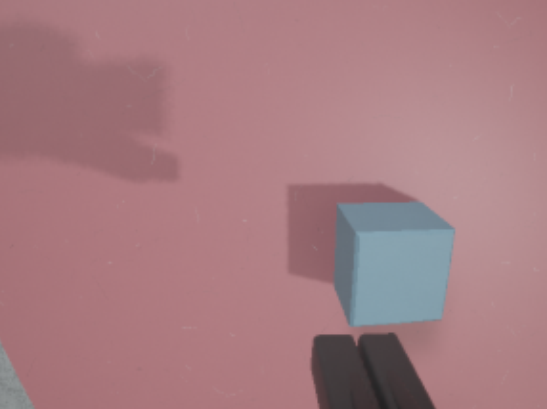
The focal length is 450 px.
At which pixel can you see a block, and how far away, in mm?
(391, 262), 163 mm

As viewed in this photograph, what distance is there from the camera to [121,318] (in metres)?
0.207

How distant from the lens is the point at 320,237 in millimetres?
201

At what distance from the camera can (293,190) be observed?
19.4cm

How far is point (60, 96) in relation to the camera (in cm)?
17.6

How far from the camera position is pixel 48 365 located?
214 millimetres

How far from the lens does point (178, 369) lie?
21.7 centimetres

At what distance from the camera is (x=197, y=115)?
183 millimetres
